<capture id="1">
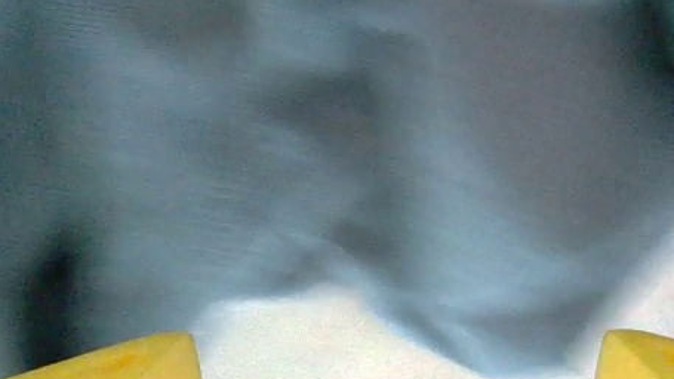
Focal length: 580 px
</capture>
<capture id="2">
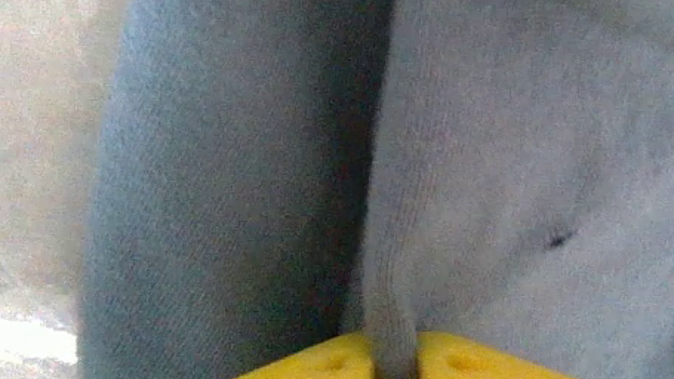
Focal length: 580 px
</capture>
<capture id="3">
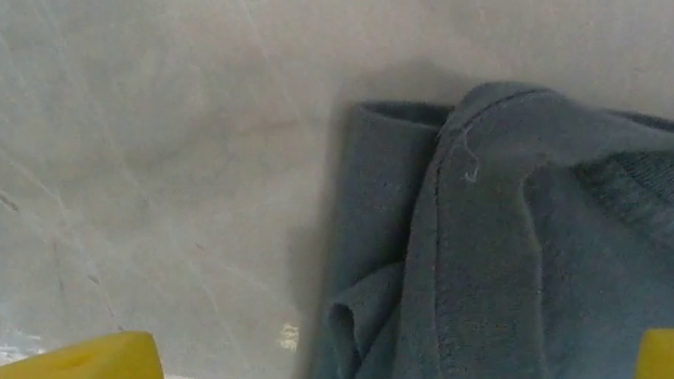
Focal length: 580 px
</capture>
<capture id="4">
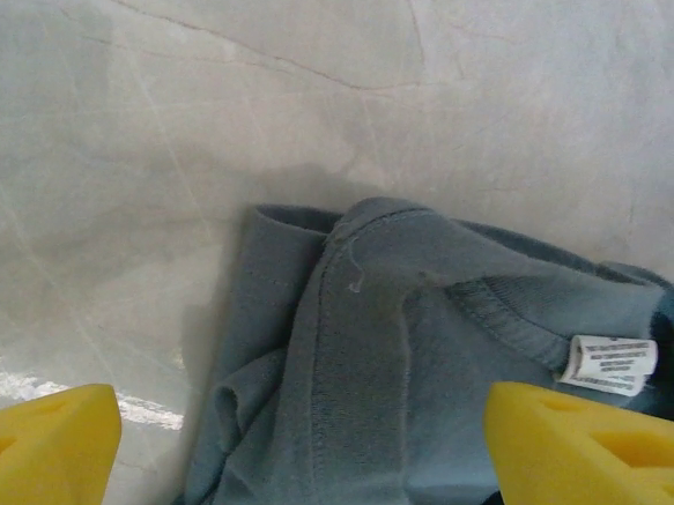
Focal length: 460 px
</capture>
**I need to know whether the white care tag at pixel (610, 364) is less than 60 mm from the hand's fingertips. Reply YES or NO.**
NO.

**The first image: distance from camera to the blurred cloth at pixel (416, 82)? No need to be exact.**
172 mm.

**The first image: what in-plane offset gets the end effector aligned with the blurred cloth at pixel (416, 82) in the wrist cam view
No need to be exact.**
6 mm right, then 13 mm up.

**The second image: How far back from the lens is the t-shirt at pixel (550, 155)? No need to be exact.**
117 mm.

